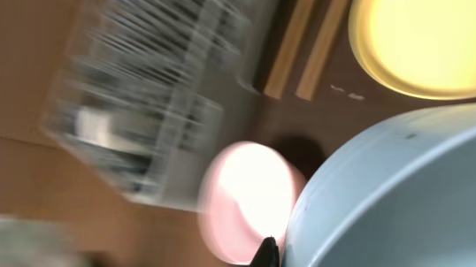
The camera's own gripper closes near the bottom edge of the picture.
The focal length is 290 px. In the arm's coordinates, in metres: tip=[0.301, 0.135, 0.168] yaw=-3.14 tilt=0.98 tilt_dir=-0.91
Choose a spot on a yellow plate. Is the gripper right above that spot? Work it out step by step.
Yellow plate: at (446, 48)
Spot straight below the gripper: (343, 256)
Offset right in the picture ≈ 0.032 m
Offset up in the picture ≈ 0.164 m
Picture right, in the arm's axes = (cos(yaw), sin(yaw)) = (cos(-3.14), sin(-3.14)) = (-1.000, -0.002)
Picture up, in the arm's axes = (-sin(yaw), cos(yaw)) = (0.002, -1.000)
Move = offset right · picture right + offset up · picture up = 0.032 · (-1.000, -0.002) + 0.164 · (0.002, -1.000) = (-0.032, -0.164) m
New position = tip + move = (0.301, 0.135) + (-0.032, -0.164) = (0.269, -0.029) m
Length of the move = √((-0.032)² + (-0.164)²) = 0.167 m
Lined up (within 0.02 m)? 0.167 ≥ 0.02, so no
